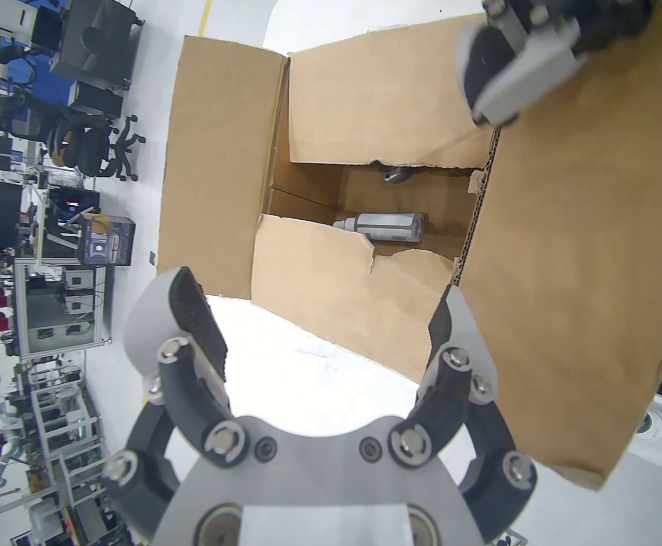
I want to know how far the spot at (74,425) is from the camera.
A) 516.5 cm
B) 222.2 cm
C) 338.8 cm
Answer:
C
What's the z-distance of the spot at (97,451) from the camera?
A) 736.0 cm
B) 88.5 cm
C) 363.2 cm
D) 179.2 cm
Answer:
C
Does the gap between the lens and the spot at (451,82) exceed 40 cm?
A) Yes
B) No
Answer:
B
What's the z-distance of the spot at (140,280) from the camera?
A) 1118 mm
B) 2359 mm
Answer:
B
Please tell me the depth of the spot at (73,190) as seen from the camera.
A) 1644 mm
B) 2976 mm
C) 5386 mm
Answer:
B
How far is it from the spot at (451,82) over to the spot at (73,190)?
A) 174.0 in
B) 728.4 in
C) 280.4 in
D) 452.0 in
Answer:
A
